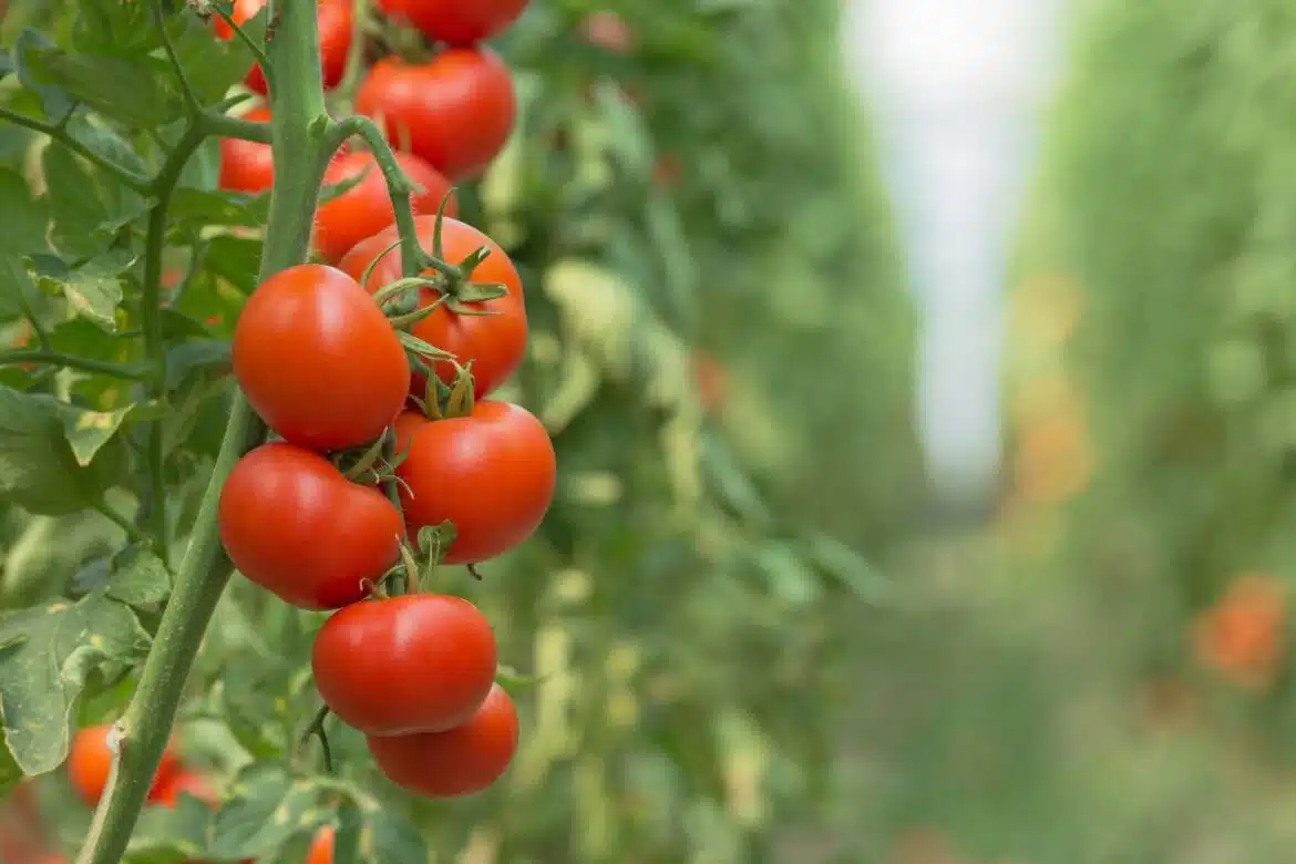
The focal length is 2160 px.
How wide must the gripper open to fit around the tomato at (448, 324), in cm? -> Just about 7.1cm.
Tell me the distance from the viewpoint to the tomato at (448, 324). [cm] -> 79.5cm or so.
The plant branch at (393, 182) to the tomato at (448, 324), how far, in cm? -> I'd say 5.9cm.
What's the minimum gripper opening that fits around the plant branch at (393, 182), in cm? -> I'd say 0.8cm.
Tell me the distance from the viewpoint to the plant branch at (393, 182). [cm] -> Looks like 76.9cm.
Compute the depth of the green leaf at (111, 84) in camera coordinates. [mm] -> Looks like 810mm.
